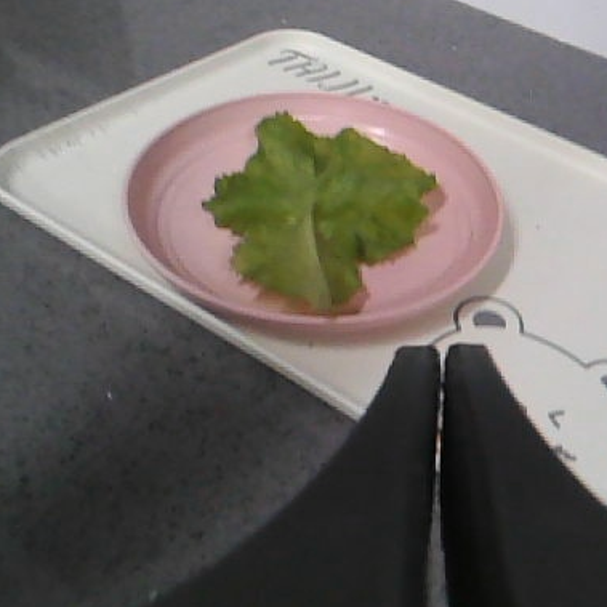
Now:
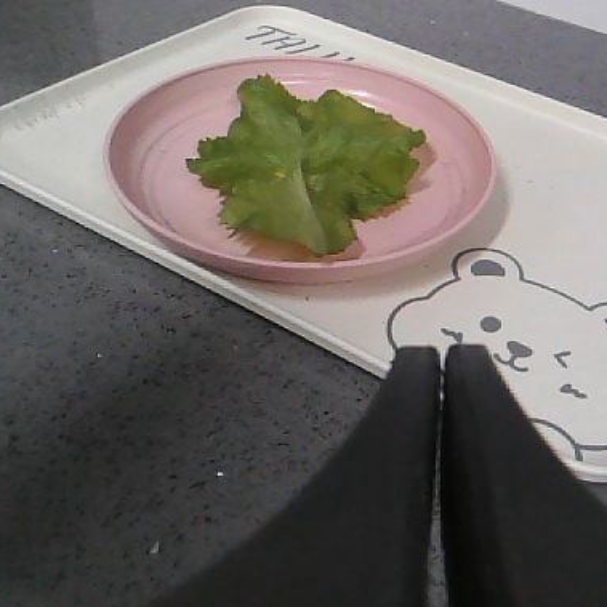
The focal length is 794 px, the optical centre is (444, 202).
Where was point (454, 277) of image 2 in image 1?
[454, 328]
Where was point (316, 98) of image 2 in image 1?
[332, 135]
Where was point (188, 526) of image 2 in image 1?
[183, 578]
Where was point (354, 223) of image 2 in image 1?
[361, 269]
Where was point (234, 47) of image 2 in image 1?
[257, 72]
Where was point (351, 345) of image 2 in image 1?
[349, 399]
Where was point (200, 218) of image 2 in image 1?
[211, 261]
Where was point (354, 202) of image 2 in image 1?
[362, 247]
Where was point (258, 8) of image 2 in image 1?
[283, 33]
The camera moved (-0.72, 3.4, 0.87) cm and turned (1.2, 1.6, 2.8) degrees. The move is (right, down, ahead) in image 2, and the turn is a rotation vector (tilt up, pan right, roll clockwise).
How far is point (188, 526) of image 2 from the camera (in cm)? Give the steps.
In image 1: (183, 578)
Lens distortion: small
With the camera's turn undone = (183, 578) rotated by (-1.2, -1.6, -2.8) degrees = (175, 615)
Disparity in y = 615 - 526 = 89 px
Pixels from centre = 615 - 202 = 413 px
Depth = (focal length · move down - pixels from centre · move ahead) / disparity = (794 · 3.4 - 413 · 0.87) / 89 = (2699.6 - 359.31) / 89 = 2340.29 / 89 = 26.3 cm
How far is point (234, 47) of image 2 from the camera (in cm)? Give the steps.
In image 1: (257, 72)
Lens distortion: small
With the camera's turn undone = (257, 72) rotated by (-1.2, -1.6, -2.8) degrees = (228, 98)
Disparity in y = 98 - 47 = 51 px
Pixels from centre = 98 - 202 = -104 px
Depth = (focal length · move down - pixels from centre · move ahead) / disparity = (794 · 3.4 - (-104) · 0.87) / 51 = (2699.6 - (-90.48)) / 51 = 2790.08 / 51 = 54.7 cm
